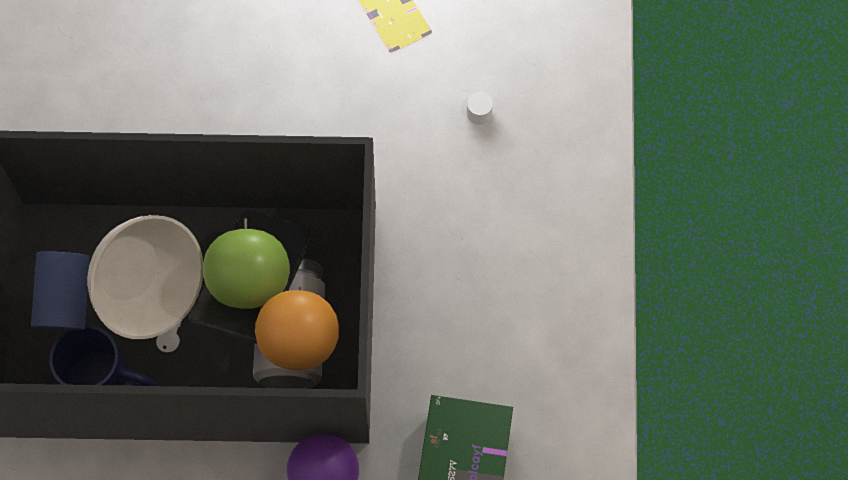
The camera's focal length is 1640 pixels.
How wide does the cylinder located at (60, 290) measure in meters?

0.05 metres.

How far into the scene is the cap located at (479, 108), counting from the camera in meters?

1.76 metres.

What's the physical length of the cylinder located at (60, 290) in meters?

0.07 metres.

